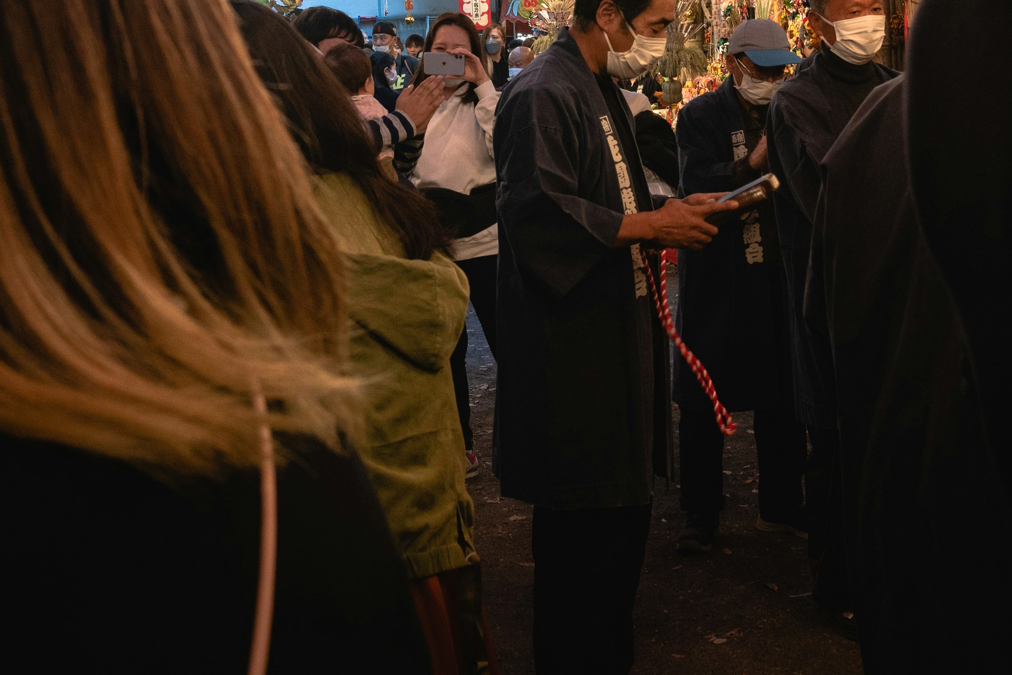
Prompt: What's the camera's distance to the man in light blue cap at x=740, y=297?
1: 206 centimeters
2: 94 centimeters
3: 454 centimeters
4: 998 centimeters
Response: 3

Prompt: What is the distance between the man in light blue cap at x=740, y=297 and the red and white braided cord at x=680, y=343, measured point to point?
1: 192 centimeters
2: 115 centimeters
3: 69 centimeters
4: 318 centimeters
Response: 3

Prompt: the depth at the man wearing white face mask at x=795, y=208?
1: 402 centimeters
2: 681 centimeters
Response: 1

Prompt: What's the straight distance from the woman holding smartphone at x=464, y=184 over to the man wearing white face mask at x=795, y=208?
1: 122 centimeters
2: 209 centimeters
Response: 1

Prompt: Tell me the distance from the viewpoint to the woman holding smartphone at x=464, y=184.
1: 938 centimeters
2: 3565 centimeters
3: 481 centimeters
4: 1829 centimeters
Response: 3

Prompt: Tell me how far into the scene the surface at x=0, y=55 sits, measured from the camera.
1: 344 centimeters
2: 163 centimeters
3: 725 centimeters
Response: 2

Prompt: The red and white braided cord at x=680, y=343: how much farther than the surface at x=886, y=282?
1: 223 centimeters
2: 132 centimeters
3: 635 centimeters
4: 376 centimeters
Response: 2

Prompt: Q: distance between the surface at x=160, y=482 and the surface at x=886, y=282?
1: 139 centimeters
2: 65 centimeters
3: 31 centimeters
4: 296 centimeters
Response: 1

